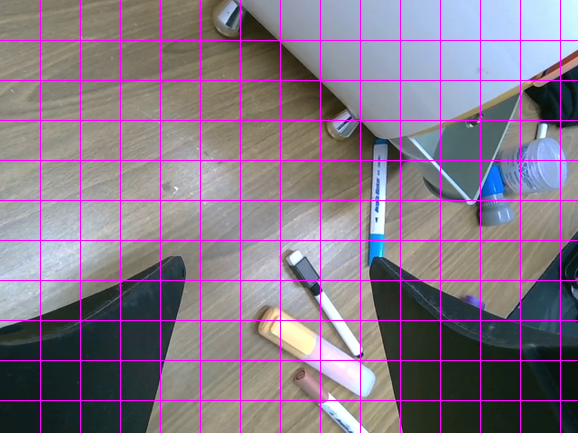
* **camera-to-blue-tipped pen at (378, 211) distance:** 12.9 inches
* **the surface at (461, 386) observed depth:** 2.9 inches
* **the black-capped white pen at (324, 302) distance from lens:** 11.6 inches
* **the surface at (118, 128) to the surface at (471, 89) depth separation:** 2.7 inches
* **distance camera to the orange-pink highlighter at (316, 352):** 10.9 inches
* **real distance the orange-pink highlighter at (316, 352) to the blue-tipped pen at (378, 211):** 5.4 inches
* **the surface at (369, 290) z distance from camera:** 12.8 inches
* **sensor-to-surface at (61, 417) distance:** 2.9 inches
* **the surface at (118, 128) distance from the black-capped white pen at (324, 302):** 8.0 inches
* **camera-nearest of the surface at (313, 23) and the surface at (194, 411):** the surface at (313, 23)
